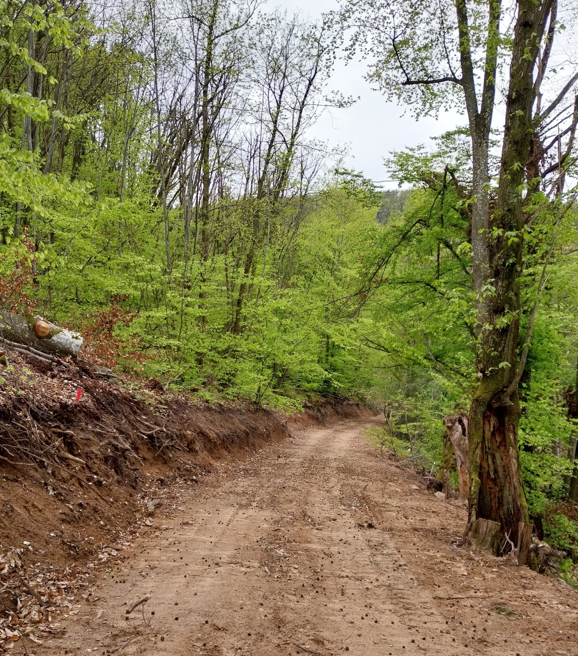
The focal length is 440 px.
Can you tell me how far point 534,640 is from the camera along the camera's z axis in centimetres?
373

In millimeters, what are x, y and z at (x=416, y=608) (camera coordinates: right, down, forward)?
(1262, 2779, 4290)

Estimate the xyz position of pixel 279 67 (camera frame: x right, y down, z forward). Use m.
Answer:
(-0.34, -9.63, 16.81)

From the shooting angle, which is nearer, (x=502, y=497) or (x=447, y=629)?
(x=447, y=629)

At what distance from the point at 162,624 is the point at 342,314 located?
43.8 feet

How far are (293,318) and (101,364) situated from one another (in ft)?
24.0

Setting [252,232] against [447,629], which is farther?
[252,232]

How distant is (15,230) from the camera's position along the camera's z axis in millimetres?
10733

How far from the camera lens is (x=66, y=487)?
225 inches

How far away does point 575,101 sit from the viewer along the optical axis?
5.72 m

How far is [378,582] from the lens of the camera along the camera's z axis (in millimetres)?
4897

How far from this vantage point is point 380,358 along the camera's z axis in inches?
644

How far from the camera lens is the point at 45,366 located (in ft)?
25.8

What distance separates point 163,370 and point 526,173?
914 cm

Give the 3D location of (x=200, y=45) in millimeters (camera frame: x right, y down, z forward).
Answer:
(-2616, -8303, 13373)

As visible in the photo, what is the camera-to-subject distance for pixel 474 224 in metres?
6.74

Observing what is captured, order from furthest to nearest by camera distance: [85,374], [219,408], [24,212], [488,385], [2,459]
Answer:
[219,408] > [24,212] > [85,374] > [488,385] > [2,459]

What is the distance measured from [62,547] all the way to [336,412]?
2636 centimetres

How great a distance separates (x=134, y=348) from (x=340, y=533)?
647 centimetres

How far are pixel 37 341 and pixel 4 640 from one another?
597cm

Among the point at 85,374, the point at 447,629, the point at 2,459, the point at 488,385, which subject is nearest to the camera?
the point at 447,629

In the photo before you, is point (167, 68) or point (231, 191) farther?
point (231, 191)

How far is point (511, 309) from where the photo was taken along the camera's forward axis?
606 cm
